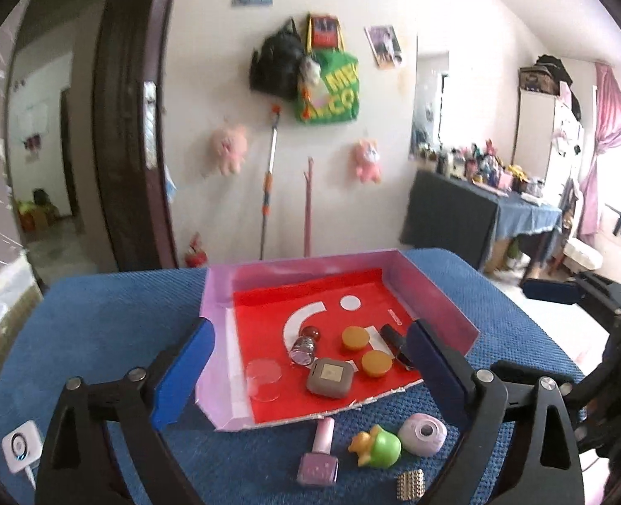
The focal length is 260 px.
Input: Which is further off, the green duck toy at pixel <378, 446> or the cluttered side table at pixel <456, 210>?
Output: cluttered side table
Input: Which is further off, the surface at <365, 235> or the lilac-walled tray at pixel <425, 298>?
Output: surface at <365, 235>
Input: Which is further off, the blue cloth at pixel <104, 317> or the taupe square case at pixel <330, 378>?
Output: blue cloth
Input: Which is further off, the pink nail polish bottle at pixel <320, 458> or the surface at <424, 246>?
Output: surface at <424, 246>
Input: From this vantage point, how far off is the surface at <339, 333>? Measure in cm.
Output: 34.5
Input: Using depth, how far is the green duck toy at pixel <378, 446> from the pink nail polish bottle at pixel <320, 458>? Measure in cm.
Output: 5.3
